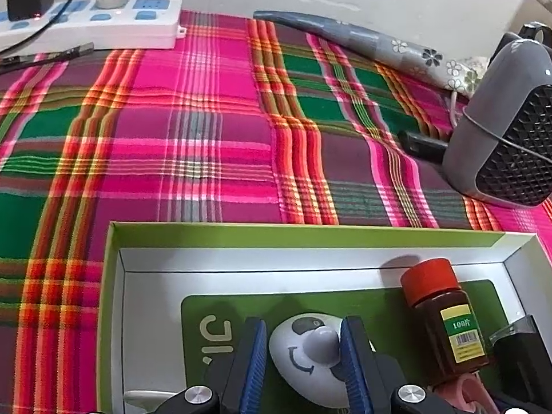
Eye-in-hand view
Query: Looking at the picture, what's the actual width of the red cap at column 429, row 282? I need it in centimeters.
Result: 1.6 cm
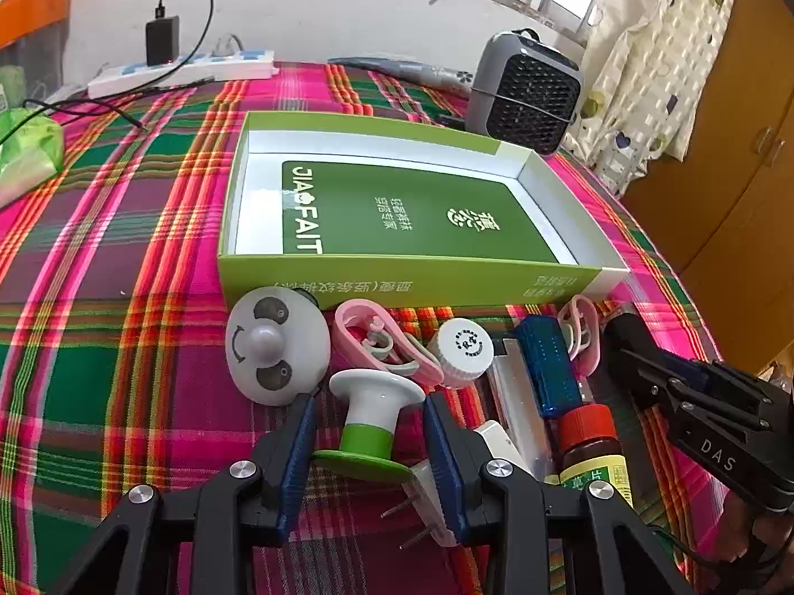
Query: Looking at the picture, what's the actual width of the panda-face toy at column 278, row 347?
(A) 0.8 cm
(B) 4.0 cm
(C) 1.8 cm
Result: B
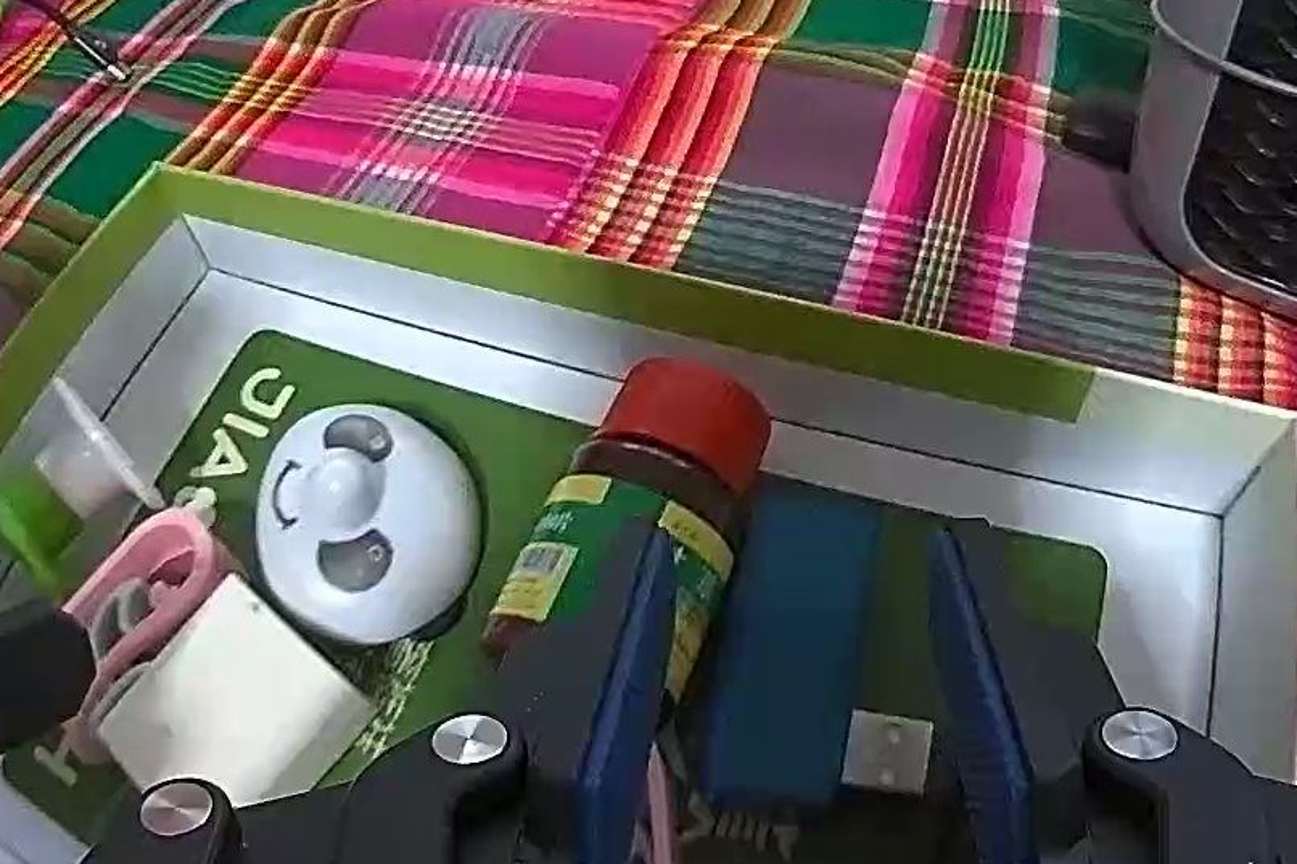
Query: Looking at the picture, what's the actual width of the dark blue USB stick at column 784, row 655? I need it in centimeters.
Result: 2.3 cm
